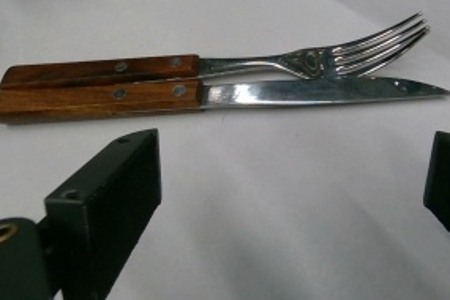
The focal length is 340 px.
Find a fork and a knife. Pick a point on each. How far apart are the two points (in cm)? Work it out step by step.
Fork: at (352, 59), depth ≈ 15.8 cm
Knife: at (22, 106), depth ≈ 15.2 cm
Gap across the image ≈ 15.0 cm
Depth gap = 15.8 - 15.2 = 0.6 cm
Distance = √(gap across the image² + depth gap²) = √(15.0² + 0.6²) = 15.0 cm
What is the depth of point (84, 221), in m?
0.061
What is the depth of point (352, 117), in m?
0.143
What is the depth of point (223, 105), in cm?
15.0
